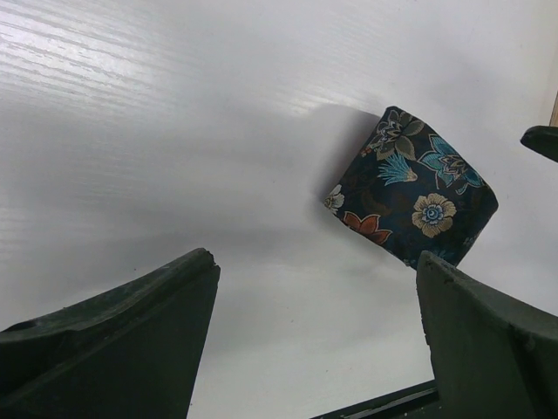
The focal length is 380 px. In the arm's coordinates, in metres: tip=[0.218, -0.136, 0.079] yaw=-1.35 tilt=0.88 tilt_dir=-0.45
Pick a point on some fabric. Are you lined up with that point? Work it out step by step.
Fabric: at (412, 198)
Going straight down, the gripper lands at: (239, 219)
Offset right in the image ≈ 0.075 m
Offset up in the image ≈ 0.011 m
Image right, in the arm's axes = (cos(yaw), sin(yaw)) = (cos(-1.35), sin(-1.35)) = (0.219, -0.976)
Image up, in the arm's axes = (-sin(yaw), cos(yaw)) = (0.976, 0.219)
Move = offset right · image right + offset up · image up = 0.075 · (0.219, -0.976) + 0.011 · (0.976, 0.219) = (0.027, -0.071) m
New position = tip + move = (0.218, -0.136) + (0.027, -0.071) = (0.245, -0.207) m
Length of the move = √(0.027² + (-0.071)²) = 0.076 m
Lined up (within 0.02 m)? 0.076 ≥ 0.02, so no
